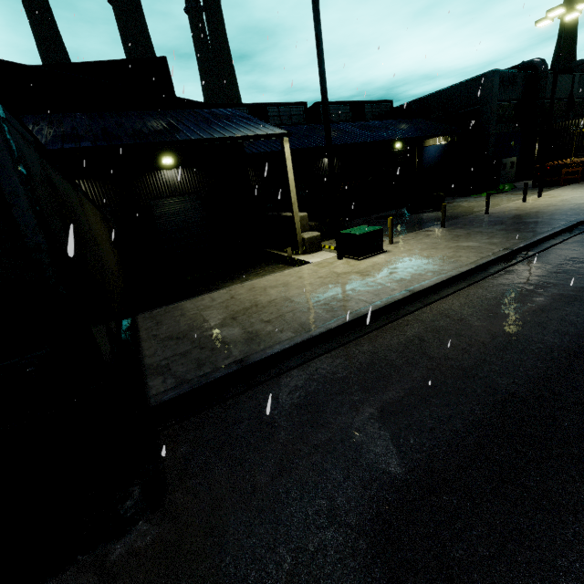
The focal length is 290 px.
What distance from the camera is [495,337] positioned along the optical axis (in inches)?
235

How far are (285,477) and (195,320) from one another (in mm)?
5613

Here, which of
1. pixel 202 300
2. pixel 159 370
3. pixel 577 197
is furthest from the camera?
pixel 577 197

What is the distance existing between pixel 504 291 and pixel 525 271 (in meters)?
1.85

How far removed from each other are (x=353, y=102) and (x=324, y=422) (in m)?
35.6

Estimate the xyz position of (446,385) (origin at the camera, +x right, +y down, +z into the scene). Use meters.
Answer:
(2.59, 1.57, 4.89)

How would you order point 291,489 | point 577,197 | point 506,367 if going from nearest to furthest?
point 291,489 → point 506,367 → point 577,197

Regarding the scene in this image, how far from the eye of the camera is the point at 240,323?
781cm

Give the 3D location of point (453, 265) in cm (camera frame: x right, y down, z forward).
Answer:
(524, -85, 950)

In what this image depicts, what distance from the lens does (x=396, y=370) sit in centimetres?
543

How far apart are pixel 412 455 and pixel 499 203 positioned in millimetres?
22823

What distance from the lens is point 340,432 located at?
4.32 metres

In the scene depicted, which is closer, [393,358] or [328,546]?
[328,546]

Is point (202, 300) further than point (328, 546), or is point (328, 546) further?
point (202, 300)

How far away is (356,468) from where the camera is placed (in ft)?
12.3

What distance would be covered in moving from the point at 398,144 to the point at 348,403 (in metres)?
34.1

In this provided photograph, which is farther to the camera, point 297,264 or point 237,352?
point 297,264

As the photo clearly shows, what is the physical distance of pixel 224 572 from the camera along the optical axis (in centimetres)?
293

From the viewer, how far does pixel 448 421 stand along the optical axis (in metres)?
4.21

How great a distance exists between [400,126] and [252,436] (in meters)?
31.9

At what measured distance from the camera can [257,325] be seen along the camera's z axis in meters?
7.54

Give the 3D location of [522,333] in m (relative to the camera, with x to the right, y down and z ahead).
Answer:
(4.68, 0.84, 5.93)

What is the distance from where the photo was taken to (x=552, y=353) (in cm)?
523
